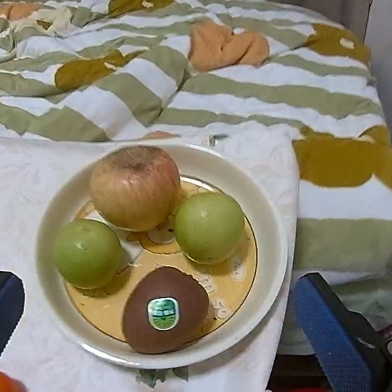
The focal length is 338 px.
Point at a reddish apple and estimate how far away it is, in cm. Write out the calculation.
Pixel: (135, 186)
Edge pixels: (87, 189), (180, 189)
Size in the image = 180 - 87 = 93 px
Actual size: about 7.1 cm
Distance = focal length * actual size / size in the image = 338 * 7.1 / 93 = 25.8 cm
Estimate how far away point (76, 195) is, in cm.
29.8
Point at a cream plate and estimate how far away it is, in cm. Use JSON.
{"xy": [273, 225], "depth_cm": 25.2}
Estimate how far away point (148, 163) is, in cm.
25.2
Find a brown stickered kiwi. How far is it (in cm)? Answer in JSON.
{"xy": [164, 311], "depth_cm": 19.9}
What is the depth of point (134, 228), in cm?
25.9
